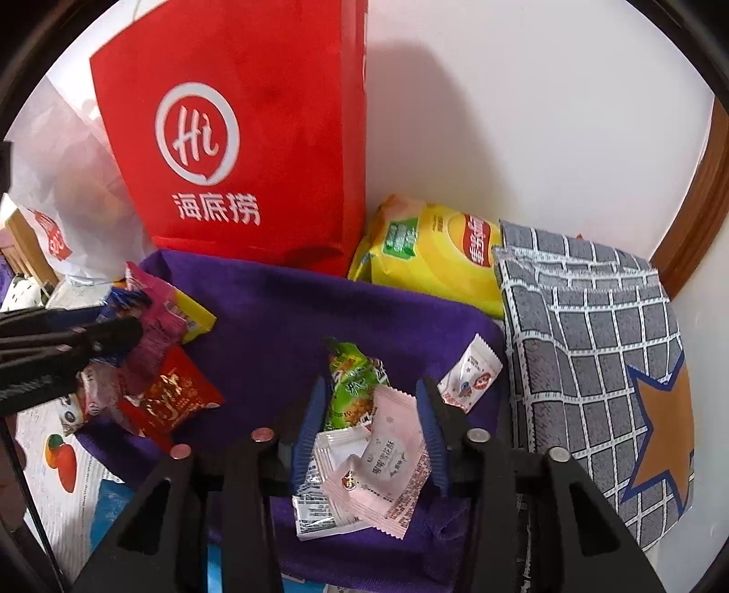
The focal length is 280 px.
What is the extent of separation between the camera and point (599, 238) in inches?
10.95

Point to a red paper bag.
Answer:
(255, 137)

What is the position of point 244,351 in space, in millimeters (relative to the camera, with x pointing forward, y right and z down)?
(213, -103, 34)

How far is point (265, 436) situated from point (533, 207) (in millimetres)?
340

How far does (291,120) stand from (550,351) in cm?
22.1

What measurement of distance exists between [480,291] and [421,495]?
0.168 metres

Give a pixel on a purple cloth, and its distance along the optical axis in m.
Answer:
(283,310), 0.234 m

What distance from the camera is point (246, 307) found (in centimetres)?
23.4

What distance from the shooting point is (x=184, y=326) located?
0.652 ft

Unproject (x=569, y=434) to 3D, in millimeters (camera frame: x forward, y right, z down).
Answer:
(145, 139, 86)

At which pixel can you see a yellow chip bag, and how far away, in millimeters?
(433, 256), 232 millimeters

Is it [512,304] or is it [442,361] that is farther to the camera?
[442,361]

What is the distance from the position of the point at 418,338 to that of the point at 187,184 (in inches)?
8.94

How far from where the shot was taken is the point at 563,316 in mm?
210

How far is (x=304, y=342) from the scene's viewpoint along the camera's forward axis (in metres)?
0.220

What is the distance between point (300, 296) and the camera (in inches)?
9.08

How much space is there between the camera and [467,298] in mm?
227

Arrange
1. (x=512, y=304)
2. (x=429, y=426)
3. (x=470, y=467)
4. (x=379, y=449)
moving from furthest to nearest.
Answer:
(x=512, y=304) → (x=379, y=449) → (x=429, y=426) → (x=470, y=467)

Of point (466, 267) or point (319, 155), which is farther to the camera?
point (466, 267)

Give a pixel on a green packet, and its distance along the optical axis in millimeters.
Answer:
(353, 392), 152 millimeters

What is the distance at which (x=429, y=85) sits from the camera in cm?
19.5

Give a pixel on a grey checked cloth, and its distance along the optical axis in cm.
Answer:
(592, 347), 19.6 cm

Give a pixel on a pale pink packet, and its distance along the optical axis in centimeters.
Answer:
[387, 461], 12.9 centimeters
